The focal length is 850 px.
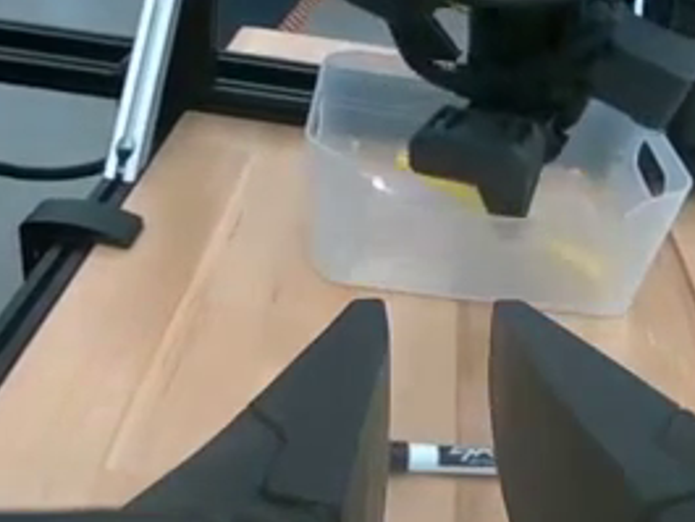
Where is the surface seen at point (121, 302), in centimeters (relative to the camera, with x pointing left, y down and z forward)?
(11.0, 2.0, 42.1)

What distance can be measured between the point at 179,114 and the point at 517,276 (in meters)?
0.275

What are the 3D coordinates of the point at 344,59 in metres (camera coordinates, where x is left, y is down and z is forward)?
(0.001, -0.123, 0.508)

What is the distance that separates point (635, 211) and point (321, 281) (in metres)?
0.164

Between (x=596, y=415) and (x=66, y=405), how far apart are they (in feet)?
1.057

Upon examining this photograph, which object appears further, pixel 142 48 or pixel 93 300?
pixel 142 48

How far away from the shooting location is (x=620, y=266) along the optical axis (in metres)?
0.434

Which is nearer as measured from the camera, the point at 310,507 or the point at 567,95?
the point at 310,507

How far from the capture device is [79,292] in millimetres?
423

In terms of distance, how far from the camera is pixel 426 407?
0.383m

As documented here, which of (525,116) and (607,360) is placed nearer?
(607,360)

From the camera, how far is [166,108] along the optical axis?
0.578 metres

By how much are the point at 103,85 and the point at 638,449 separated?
57.8cm

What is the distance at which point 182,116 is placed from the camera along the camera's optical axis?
0.589m

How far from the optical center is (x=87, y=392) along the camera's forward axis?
14.56 inches

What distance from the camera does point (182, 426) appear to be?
360 millimetres

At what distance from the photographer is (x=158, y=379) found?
0.380 metres
